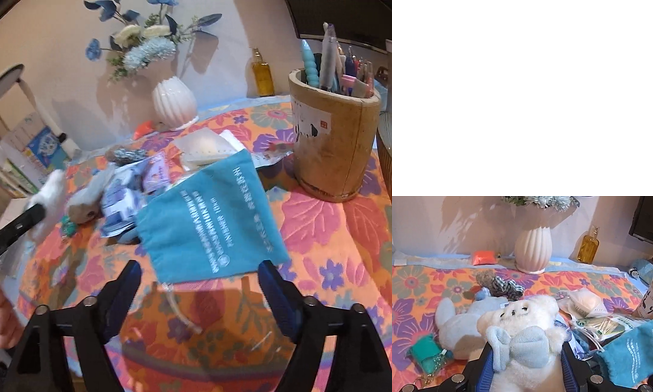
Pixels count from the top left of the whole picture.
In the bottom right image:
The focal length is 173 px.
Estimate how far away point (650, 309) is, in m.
0.28
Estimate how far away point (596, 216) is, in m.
0.48
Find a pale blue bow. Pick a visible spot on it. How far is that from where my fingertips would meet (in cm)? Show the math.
Where the fingertips would meet: pixel (525, 346), depth ≈ 13.1 cm
Pale blue bow: pixel (521, 338), depth ≈ 10.6 cm
Ahead = object depth - fingertip depth = 10.6 - 13.1 = -2.5 cm
Right of the fingertips ≈ -0.3 cm
Down from the fingertips ≈ -1.1 cm
Straight-line distance = √(ahead² + right² + down²) = √((-2.5)² + (-0.3)² + (-1.1)²) = 2.7 cm
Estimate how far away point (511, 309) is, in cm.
13.5
